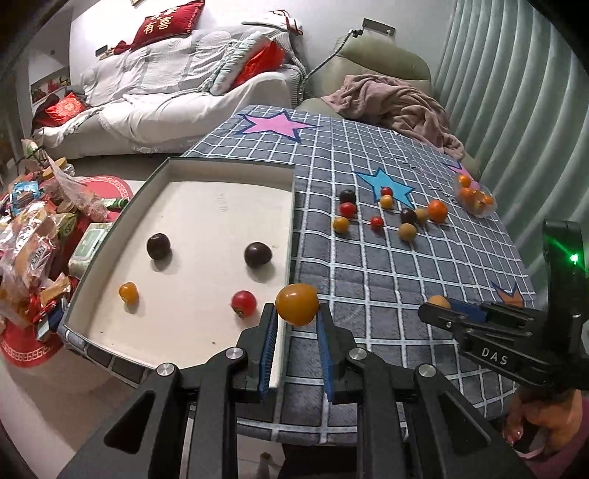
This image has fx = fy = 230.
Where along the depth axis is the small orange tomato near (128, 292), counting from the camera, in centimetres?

About 17.3 centimetres

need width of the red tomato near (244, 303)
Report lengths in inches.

About 0.9 inches

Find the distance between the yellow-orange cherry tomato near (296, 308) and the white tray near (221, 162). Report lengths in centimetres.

About 28.7 centimetres

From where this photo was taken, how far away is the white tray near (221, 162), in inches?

About 12.4 inches

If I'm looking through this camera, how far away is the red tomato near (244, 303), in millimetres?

About 186 millimetres

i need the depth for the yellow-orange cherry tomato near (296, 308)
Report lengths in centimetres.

About 11.1 centimetres

